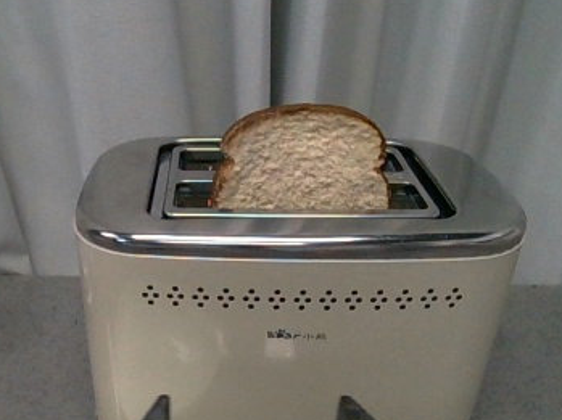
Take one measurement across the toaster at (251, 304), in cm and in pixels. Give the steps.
Physical span ≈ 22.9 cm
Opposite edges: (83, 303), (504, 307)
Span in pixels = √((504 − 83)² + (307 − 303)²) = 421 px
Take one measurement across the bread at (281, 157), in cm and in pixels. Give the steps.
Physical span ≈ 8.5 cm
Opposite edges: (225, 156), (384, 160)
Span in pixels = √((384 − 225)² + (160 − 156)²) = 159 px
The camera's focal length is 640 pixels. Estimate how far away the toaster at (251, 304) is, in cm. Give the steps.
Distance from the camera = focal length × physical span ÷ span in pixels = 640 × 22.9 ÷ 421 = 34.8 cm
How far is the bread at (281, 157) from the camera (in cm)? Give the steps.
Distance from the camera = focal length × physical span ÷ span in pixels = 640 × 8.5 ÷ 159 = 34.2 cm
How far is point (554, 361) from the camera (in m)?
0.514
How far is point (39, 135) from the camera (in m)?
0.582
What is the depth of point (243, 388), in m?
0.366
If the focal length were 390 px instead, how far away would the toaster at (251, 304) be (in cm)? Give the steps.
Distance from the camera = focal length × physical span ÷ span in pixels = 390 × 22.9 ÷ 421 = 21.2 cm
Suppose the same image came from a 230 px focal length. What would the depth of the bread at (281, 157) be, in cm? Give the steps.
Distance from the camera = focal length × physical span ÷ span in pixels = 230 × 8.5 ÷ 159 = 12.3 cm
